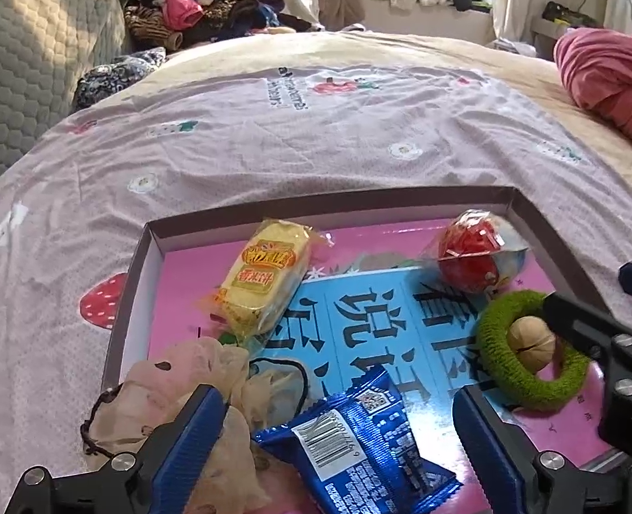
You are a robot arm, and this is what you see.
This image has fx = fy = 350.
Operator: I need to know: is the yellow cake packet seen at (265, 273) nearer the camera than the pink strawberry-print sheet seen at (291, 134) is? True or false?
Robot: true
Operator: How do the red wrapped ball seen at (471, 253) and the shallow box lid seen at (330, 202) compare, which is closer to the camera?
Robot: The red wrapped ball, it seems.
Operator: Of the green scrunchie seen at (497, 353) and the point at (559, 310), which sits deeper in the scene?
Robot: That would be the green scrunchie seen at (497, 353).
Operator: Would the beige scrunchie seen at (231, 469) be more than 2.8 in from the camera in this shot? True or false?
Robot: true
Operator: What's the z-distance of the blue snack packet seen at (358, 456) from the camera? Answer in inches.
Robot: Looks like 5 in.
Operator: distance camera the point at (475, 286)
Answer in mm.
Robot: I'd estimate 197 mm.
